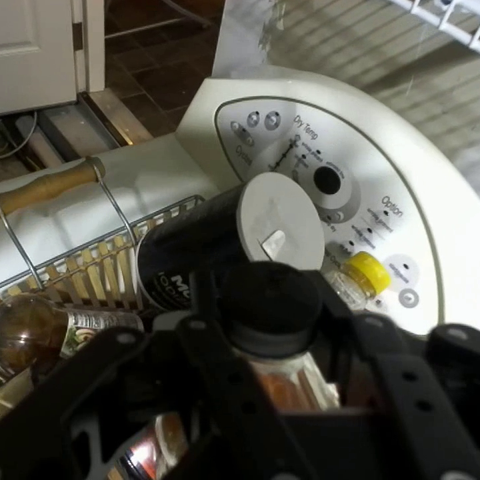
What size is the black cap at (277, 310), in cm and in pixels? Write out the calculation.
Real span ~ 2.9 cm
Edge pixels: (221, 310), (320, 310)
Apparent span = 320 - 221 = 99 px
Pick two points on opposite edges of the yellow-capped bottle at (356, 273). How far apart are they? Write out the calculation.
Real span ~ 3.3 cm
Edge pixels: (346, 261), (374, 297)
Apparent span = sqrt((374 - 346)**2 + (297 - 261)**2) = 46 px
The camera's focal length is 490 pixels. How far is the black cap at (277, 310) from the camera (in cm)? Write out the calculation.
Distance from the camera = focal length * real span / apparent span = 490 * 2.9 / 99 = 14.4 cm
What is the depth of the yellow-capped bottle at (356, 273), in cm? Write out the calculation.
Distance from the camera = focal length * real span / apparent span = 490 * 3.3 / 46 = 35.2 cm
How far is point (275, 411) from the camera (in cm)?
8.9
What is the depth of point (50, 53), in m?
1.761
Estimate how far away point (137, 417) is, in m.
0.119
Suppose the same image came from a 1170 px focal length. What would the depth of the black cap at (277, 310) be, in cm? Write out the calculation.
Distance from the camera = focal length * real span / apparent span = 1170 * 2.9 / 99 = 34.3 cm
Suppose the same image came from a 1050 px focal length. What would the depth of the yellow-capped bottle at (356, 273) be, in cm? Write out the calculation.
Distance from the camera = focal length * real span / apparent span = 1050 * 3.3 / 46 = 75.3 cm
